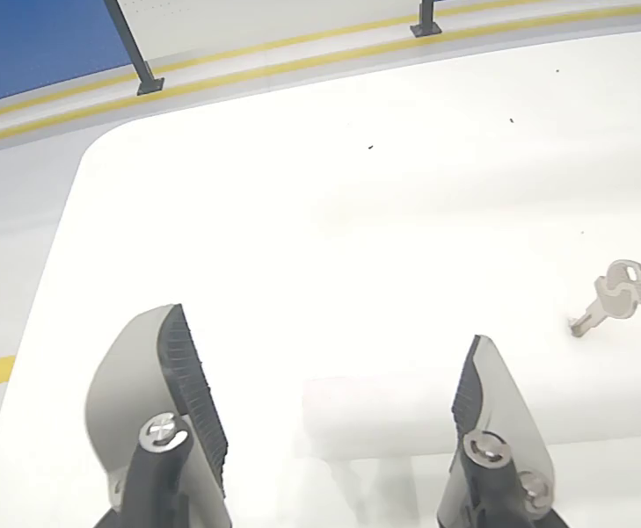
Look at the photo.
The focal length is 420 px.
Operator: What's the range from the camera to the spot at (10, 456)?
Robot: About 189 mm.
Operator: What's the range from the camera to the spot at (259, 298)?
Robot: About 230 mm.
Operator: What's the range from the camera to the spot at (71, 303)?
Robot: About 252 mm.
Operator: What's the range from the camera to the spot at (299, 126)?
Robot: About 363 mm.
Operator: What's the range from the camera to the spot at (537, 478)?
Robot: About 79 mm.
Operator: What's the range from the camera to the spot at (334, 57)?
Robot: About 2213 mm.
